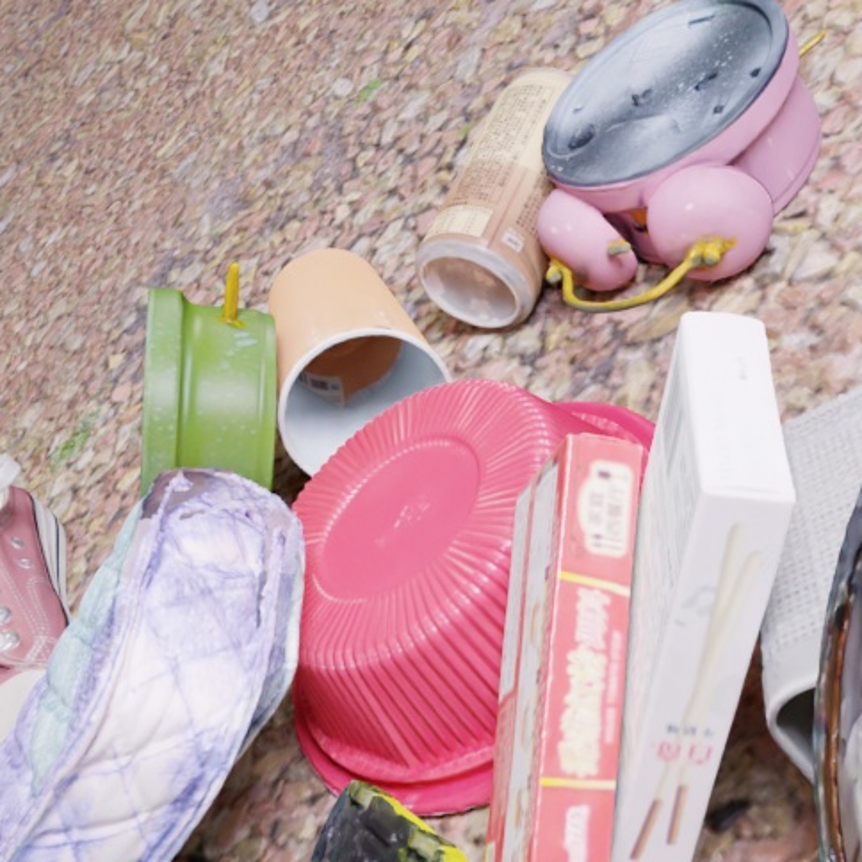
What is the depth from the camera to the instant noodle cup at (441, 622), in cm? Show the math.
Edges: (513, 385), (331, 790)
Real size across the view ≈ 17.1 cm
Size in pixels = √((513 - 331)² + (790 - 385)²) = 444 px
Focal length ≈ 1630 px
Distance = focal length × real size / size in pixels = 1630 × 17.1 / 444 = 62.8 cm
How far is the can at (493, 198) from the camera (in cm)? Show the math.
Edges: (523, 72), (488, 330)
Real size across the view ≈ 12.1 cm
Size in pixels = √((523 - 488)² + (330 - 72)²) = 260 px
Distance = focal length × real size / size in pixels = 1630 × 12.1 / 260 = 75.9 cm
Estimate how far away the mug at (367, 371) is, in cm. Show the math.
Edges: (278, 273), (379, 415)
Real size across the view ≈ 8.1 cm
Size in pixels = √((379 - 278)² + (415 - 273)²) = 174 px
Distance = focal length × real size / size in pixels = 1630 × 8.1 / 174 = 75.9 cm
